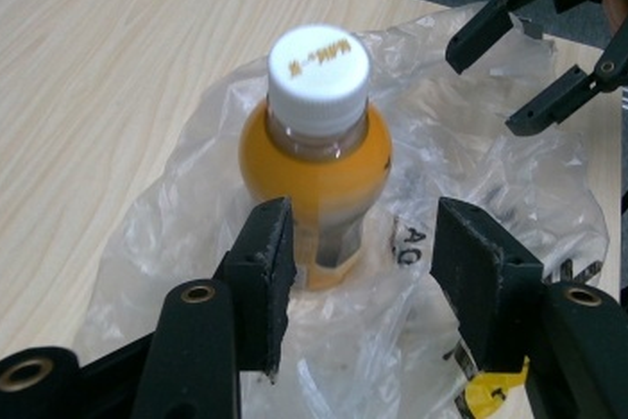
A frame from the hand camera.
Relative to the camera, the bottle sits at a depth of 122 mm.
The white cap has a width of 28 mm.
